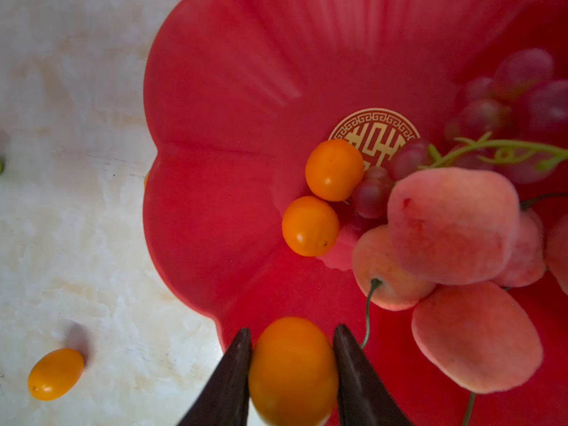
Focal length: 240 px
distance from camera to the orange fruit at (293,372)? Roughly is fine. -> Around 0.08 meters.
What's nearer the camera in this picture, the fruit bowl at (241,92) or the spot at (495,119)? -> The spot at (495,119).
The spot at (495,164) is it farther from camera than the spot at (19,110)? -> No.
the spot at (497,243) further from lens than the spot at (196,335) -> No.
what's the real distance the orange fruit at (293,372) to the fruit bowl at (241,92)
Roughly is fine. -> Around 0.14 meters.
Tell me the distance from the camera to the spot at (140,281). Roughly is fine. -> Around 0.20 meters.
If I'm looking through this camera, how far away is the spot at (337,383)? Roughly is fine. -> Around 0.08 meters.
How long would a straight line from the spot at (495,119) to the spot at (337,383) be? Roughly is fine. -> Around 0.11 meters.
